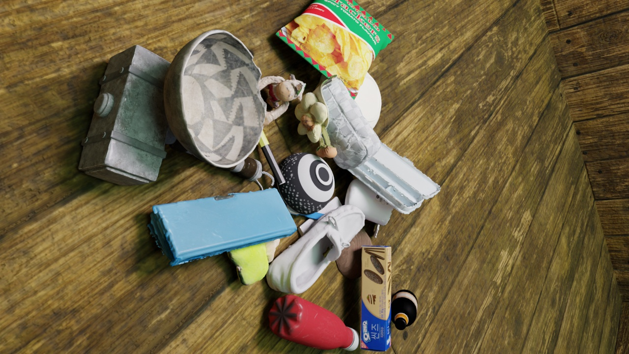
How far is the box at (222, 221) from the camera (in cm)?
71.0
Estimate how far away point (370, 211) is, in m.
0.95
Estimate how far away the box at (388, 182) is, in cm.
97.9
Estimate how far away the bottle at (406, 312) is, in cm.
97.7
